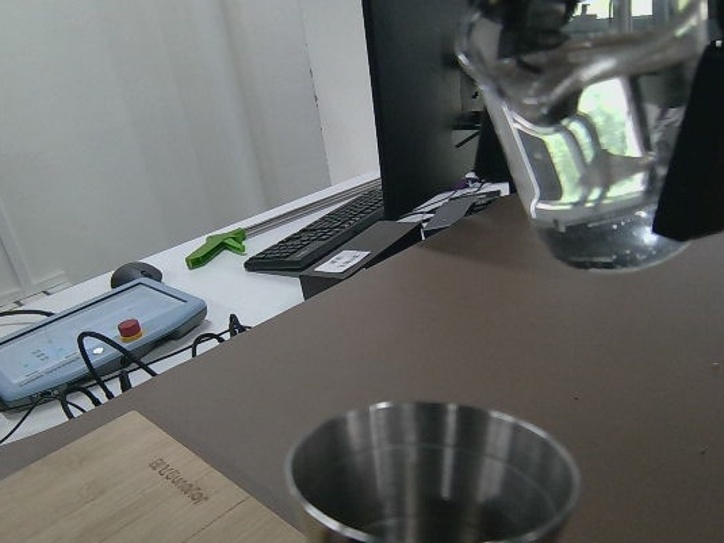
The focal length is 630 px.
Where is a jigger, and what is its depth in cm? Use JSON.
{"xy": [437, 507], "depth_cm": 14.8}
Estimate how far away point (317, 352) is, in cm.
60.4
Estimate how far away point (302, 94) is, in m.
2.206
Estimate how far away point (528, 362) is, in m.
0.533
